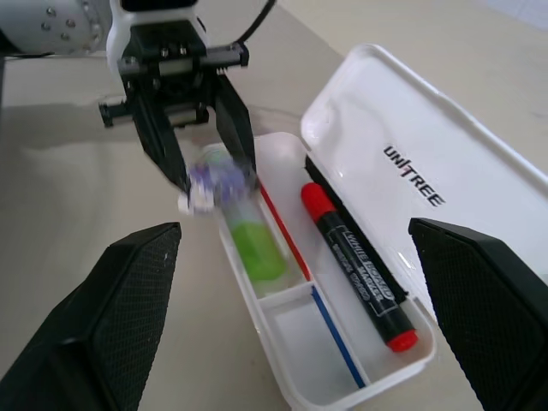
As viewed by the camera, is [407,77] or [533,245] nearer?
[533,245]

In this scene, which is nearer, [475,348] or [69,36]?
[475,348]

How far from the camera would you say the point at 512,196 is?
17.1cm

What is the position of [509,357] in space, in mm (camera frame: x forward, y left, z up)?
(61, -44, -28)

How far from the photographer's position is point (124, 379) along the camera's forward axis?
6.4 cm

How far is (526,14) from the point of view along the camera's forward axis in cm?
53.9

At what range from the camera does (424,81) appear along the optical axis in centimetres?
20.8

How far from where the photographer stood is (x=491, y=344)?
6.6cm

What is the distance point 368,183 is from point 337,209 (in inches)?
1.09

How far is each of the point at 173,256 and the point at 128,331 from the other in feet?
0.107

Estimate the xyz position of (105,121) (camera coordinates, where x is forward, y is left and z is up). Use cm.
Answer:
(19.8, 9.6, 5.0)

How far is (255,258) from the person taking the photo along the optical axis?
0.212m

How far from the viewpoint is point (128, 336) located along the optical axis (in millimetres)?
66

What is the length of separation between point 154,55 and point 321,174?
5.42 inches

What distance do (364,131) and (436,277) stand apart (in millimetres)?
171

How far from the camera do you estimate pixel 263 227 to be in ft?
0.747

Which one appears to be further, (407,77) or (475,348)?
(407,77)

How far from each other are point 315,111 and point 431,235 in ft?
0.662

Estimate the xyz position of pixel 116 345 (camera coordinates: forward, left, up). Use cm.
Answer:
(6.1, 2.8, -2.6)

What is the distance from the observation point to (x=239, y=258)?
0.213 m

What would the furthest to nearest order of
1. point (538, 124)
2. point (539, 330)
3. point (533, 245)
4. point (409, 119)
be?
point (538, 124)
point (409, 119)
point (533, 245)
point (539, 330)

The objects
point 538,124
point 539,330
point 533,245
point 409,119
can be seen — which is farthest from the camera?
point 538,124

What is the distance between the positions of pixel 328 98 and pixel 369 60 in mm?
40
